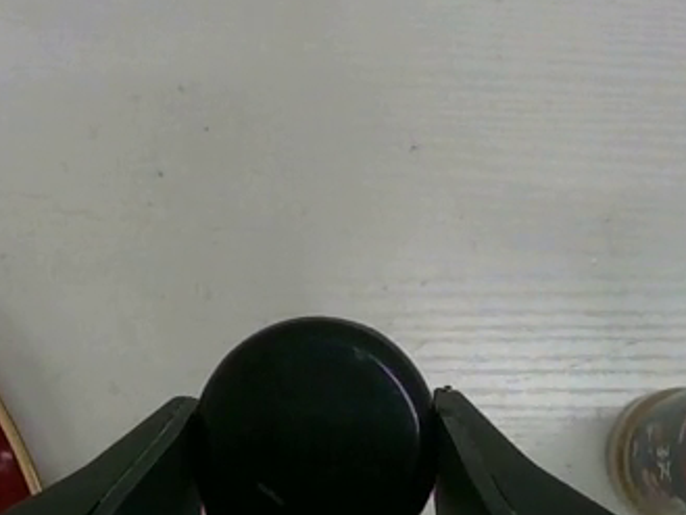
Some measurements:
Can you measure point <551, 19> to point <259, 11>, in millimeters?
The distance separating point <551, 19> and point <259, 11> is roughly 93mm.
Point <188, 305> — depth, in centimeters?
Looking through the camera, point <188, 305> is about 24.4cm away.
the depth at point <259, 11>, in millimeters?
Point <259, 11> sits 269mm from the camera.
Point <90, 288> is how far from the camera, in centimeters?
The camera is separated from point <90, 288> by 24.7cm.
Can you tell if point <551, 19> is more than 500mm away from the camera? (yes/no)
No.
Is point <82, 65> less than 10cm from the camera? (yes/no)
No.
